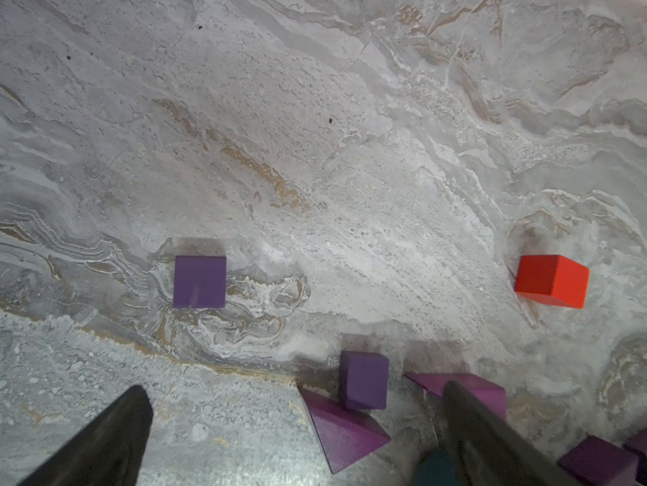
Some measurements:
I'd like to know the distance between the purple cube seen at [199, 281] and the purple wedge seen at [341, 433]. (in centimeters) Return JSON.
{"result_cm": 12}
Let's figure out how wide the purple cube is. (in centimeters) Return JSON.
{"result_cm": 3}
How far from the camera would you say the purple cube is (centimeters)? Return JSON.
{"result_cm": 18}
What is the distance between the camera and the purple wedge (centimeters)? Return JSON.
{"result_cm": 17}
